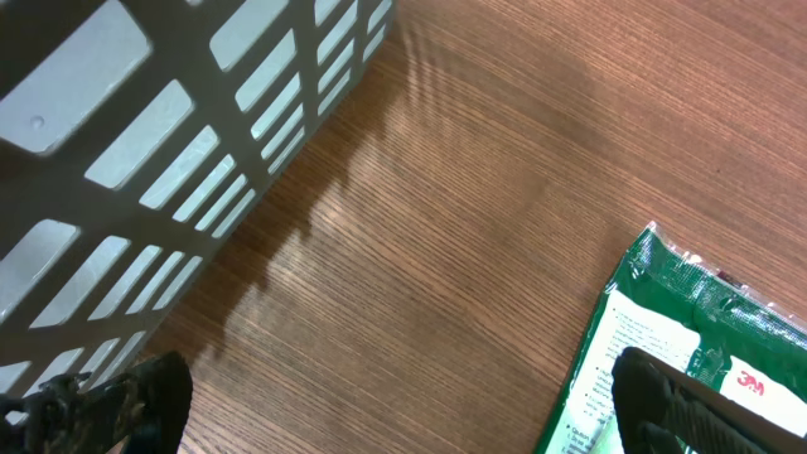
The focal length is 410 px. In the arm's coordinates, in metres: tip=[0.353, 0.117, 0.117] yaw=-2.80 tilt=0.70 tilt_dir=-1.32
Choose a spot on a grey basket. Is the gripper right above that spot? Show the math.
Grey basket: pixel (189, 75)
Where the gripper would land: (381, 347)
Offset right in the picture ≈ -0.048 m
Offset up in the picture ≈ 0.062 m
Picture right, in the arm's axes = (cos(yaw), sin(yaw)) = (cos(-2.80), sin(-2.80)) = (-0.942, -0.335)
Picture up, in the arm's axes = (-sin(yaw), cos(yaw)) = (0.335, -0.942)
Move = offset right × picture right + offset up × picture up = -0.048 × (-0.942, -0.335) + 0.062 × (0.335, -0.942) = (0.066, -0.042) m
Goal = tip + move = (0.353, 0.117) + (0.066, -0.042) = (0.419, 0.075) m
Length of the move = √(0.066² + (-0.042)²) = 0.078 m
Lined up (within 0.02 m)? 0.078 ≥ 0.02, so no
